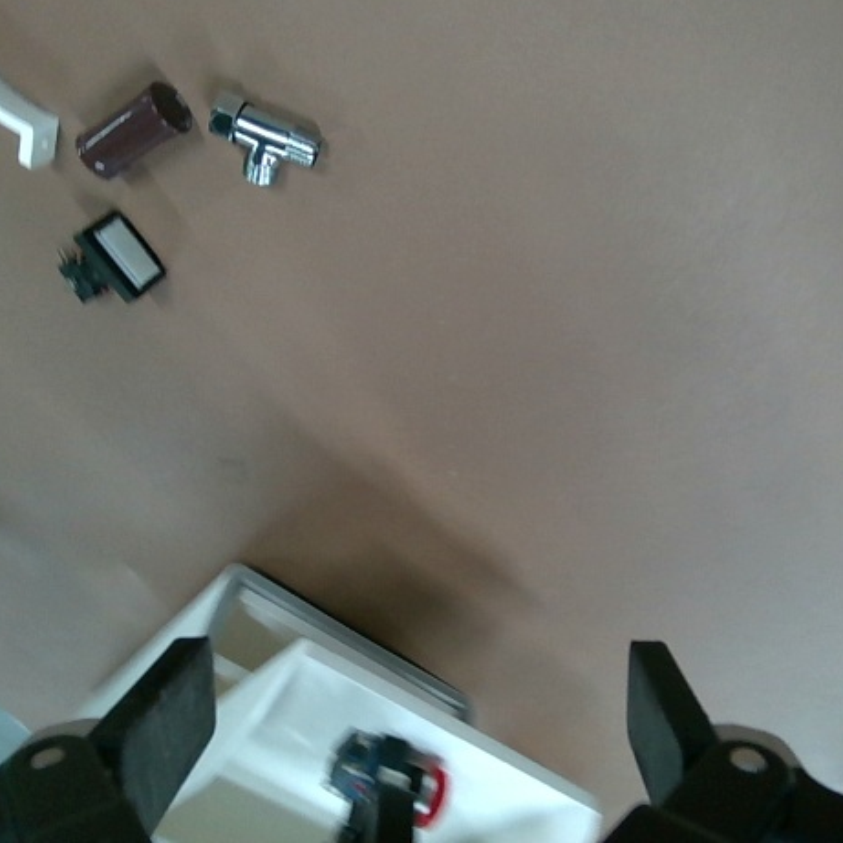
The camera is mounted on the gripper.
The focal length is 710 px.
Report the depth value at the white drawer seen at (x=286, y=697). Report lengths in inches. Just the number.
17.8
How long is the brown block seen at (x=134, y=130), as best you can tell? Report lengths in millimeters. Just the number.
67
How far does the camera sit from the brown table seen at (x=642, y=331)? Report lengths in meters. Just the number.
0.443
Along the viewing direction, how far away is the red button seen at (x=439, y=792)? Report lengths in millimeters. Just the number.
473
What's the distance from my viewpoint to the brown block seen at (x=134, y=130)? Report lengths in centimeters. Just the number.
38.4
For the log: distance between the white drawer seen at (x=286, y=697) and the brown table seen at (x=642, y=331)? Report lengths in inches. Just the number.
12.8
